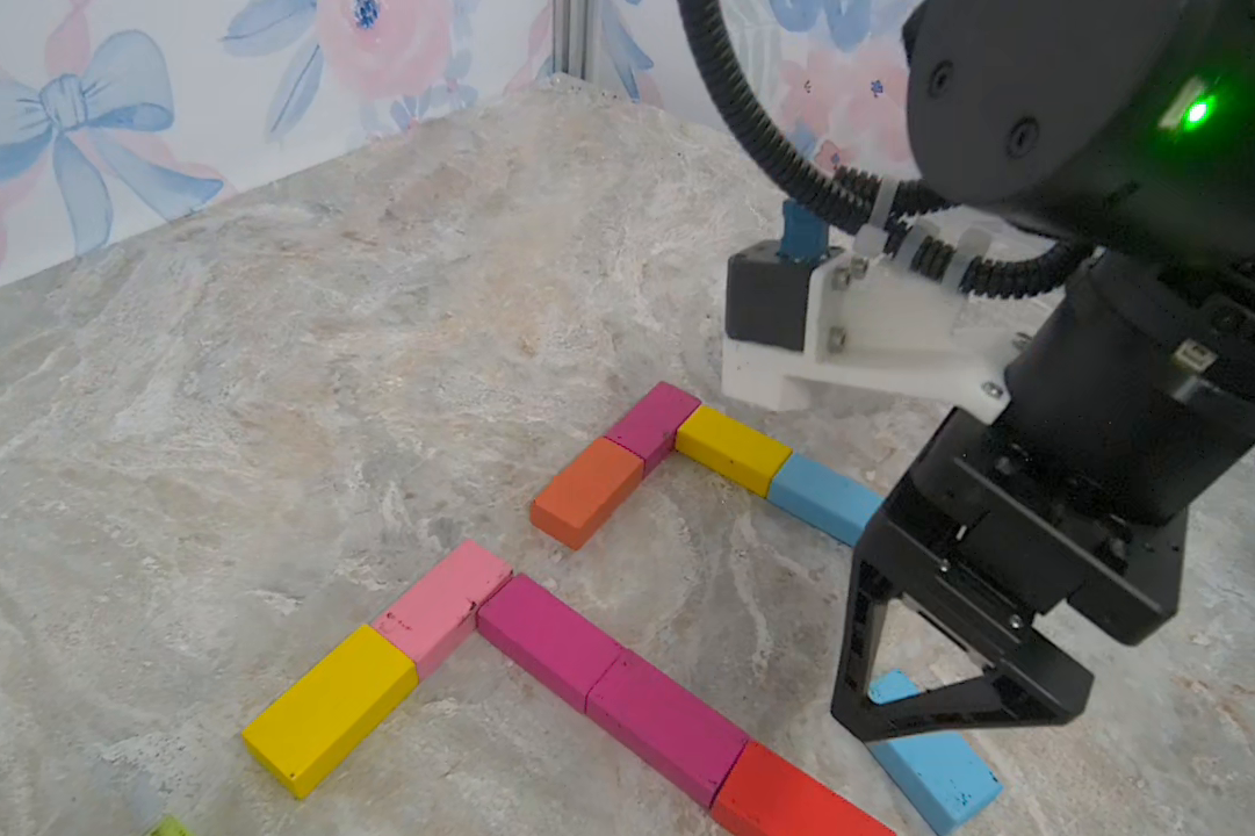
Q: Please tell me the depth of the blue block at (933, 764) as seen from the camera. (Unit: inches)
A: 11.9 inches
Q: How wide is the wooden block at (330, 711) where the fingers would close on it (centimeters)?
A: 3.4 centimeters
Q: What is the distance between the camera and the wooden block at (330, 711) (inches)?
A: 11.8 inches
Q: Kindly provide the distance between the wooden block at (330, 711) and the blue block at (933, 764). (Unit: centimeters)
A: 23.3 centimeters
